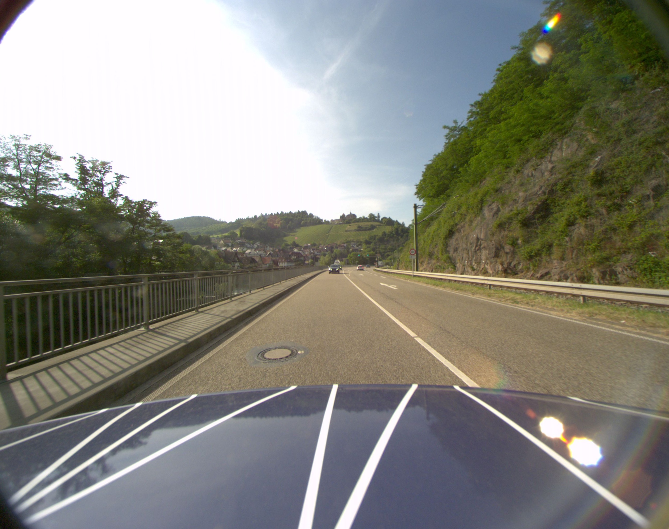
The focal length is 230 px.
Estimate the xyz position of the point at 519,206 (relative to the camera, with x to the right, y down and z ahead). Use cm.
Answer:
(1504, -499, 1928)

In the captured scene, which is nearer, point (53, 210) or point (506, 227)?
point (506, 227)

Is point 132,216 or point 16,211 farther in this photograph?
point 132,216

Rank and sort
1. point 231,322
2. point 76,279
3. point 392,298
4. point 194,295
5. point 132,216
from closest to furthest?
point 231,322, point 194,295, point 392,298, point 76,279, point 132,216

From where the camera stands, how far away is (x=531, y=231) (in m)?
18.1

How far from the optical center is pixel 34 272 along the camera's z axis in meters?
19.8

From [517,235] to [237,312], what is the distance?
2181 cm

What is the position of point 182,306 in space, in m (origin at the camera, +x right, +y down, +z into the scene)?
(-4.22, 1.08, 6.44)

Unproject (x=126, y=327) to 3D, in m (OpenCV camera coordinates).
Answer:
(-4.20, 1.21, 4.72)

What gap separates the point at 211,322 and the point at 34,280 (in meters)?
25.7

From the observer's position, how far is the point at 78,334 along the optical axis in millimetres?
3827

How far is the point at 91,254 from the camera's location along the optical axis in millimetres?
30687

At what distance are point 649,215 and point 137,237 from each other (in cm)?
5564

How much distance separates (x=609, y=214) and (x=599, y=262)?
283 centimetres

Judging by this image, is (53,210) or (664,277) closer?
(664,277)

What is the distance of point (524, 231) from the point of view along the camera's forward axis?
18.5 meters

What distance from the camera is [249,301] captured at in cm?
1013

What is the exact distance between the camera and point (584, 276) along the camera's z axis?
14.1 meters

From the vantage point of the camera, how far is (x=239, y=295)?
1035 cm

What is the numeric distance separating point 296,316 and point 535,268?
1852cm

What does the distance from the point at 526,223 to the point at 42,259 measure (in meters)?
42.4

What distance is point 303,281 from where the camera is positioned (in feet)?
70.1

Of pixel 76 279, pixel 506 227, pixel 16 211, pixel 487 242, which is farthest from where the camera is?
pixel 76 279
